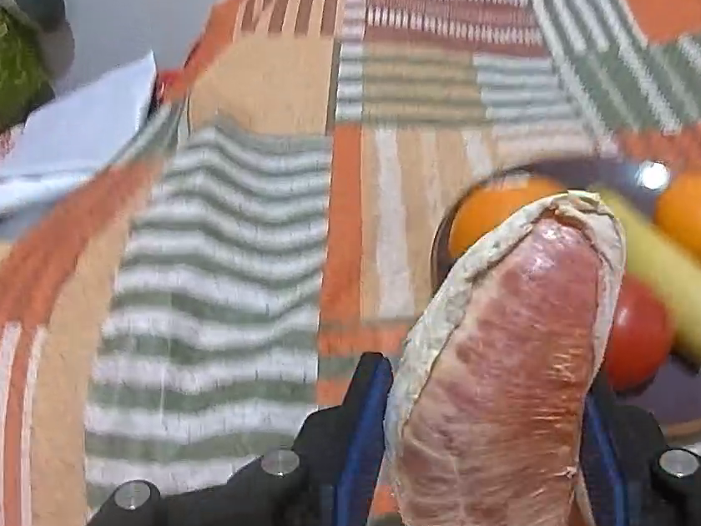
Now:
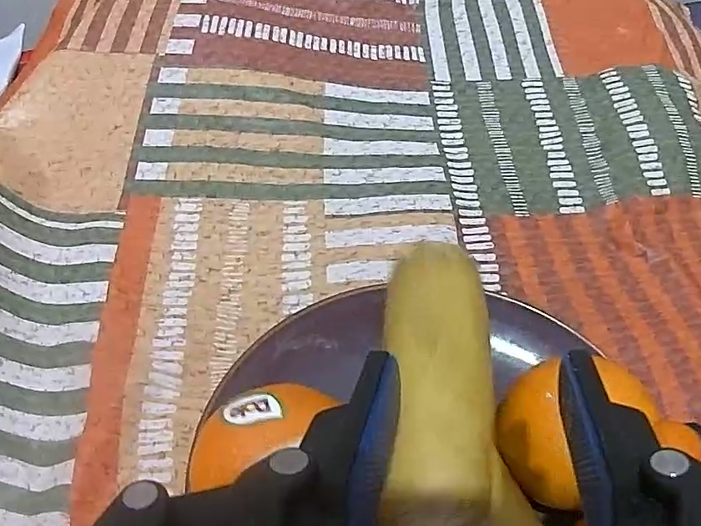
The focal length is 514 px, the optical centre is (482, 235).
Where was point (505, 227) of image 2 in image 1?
[626, 139]
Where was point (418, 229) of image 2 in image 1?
[564, 142]
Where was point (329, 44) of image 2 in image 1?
[468, 29]
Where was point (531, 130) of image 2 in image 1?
[632, 81]
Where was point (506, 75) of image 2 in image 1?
[606, 46]
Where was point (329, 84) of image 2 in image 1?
[475, 56]
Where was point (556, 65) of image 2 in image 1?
[641, 37]
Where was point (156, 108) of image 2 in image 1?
[343, 71]
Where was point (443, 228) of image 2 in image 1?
[582, 141]
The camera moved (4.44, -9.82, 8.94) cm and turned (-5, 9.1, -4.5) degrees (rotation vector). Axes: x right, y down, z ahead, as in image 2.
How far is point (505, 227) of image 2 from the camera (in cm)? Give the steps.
In image 1: (626, 139)
Lens distortion: small
Without the rotation = (626, 139) rotated by (5, -9.1, 4.5) degrees = (552, 104)
Parallax in y = 104 - 227 = -123 px
Pixels from centre = 104 - 235 = -131 px
Depth = (focal length * move down - pixels from centre * move ahead) / parallax = (514 * (-9.82) - (-131) * 8.94) / (-123) = (-5047.48 - (-1171.14)) / (-123) = -3876.34 / (-123) = 31.5 cm
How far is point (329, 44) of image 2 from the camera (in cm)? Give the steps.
In image 1: (468, 29)
Lens distortion: too large to triangulate
Depth ~ 35.2 cm
